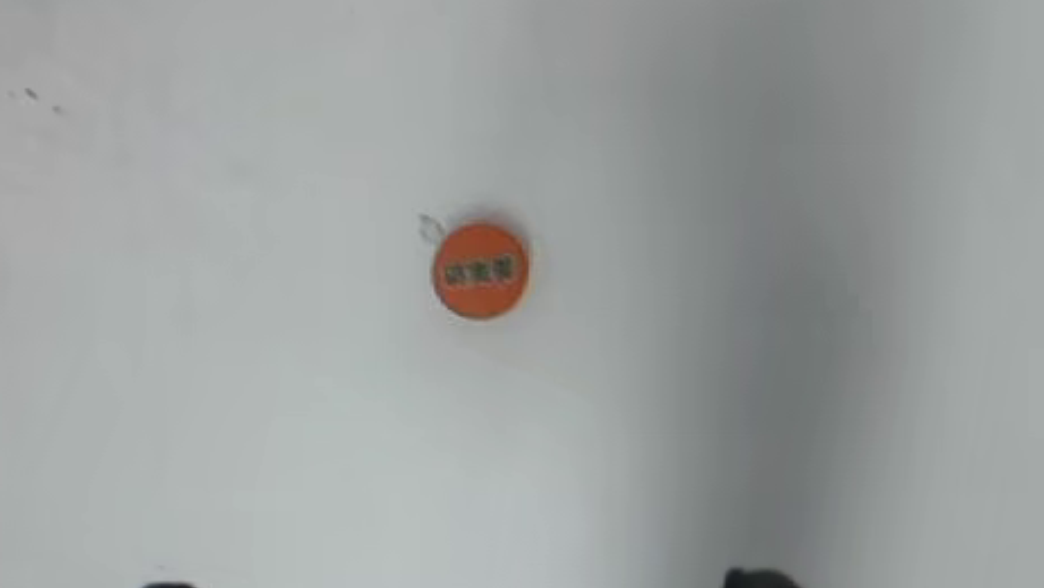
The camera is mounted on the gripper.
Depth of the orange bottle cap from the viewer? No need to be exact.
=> 33 cm.
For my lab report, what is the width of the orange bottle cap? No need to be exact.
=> 3 cm.
